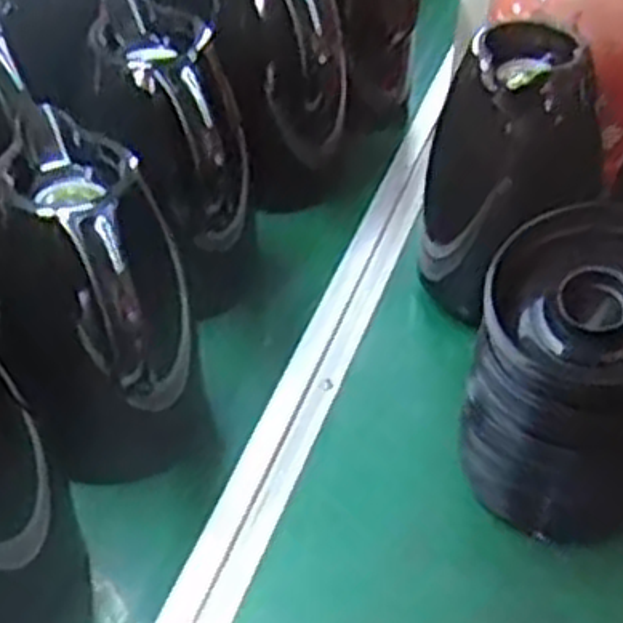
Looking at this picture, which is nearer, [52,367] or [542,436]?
[542,436]

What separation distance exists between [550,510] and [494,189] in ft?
0.793

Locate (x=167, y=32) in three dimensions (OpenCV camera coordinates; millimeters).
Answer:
(-97, -188, 761)

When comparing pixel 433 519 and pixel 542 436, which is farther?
pixel 433 519

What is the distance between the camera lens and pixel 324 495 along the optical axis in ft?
2.248

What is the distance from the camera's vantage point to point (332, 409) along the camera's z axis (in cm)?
74.1

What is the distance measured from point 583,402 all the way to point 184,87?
0.320 metres

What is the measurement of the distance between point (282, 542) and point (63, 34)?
0.470 metres

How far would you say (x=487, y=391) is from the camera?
0.633 metres

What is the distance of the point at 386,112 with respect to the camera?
40.99 inches

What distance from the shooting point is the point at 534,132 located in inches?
28.89

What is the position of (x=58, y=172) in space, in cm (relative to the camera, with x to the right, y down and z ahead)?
(-14.7, -8.0, 64.7)

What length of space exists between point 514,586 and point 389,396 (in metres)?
0.183

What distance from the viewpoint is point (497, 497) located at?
655mm

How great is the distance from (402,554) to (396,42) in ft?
1.624

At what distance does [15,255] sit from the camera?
2.130ft

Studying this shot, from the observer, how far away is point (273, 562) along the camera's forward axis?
2.121ft

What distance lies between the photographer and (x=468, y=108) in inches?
28.54

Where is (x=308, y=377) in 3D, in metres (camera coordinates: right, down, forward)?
(-0.002, 0.048, 0.774)

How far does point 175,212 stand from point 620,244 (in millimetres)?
322
